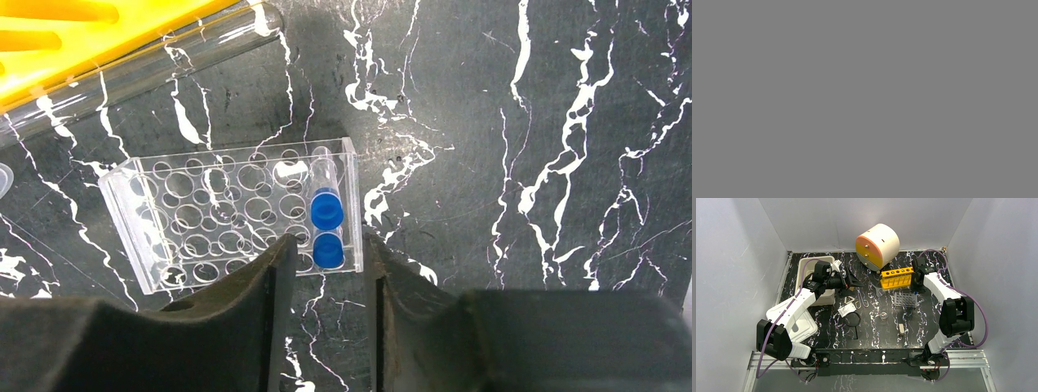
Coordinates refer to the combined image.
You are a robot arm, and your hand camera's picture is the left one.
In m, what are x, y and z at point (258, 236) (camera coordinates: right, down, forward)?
(-0.059, 0.025, 0.239)

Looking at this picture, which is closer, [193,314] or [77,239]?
[193,314]

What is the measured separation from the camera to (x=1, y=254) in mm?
229

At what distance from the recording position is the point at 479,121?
0.218 meters

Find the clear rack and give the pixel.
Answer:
[237, 215]

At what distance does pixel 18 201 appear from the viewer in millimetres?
215

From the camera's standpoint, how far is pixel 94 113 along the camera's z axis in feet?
0.646

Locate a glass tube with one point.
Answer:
[140, 69]

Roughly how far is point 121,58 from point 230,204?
99 mm

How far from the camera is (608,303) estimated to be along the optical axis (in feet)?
0.110

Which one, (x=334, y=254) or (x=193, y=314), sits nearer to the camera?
(x=193, y=314)

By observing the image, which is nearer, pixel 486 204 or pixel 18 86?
pixel 18 86

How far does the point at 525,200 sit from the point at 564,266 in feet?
0.244

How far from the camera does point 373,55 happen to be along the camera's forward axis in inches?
7.73

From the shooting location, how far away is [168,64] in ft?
0.622

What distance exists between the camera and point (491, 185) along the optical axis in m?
0.237

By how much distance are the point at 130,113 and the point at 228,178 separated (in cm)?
6.4

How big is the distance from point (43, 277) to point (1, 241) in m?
0.033

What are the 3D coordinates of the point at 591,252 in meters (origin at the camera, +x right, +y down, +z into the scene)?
(0.188, 0.041, 0.269)
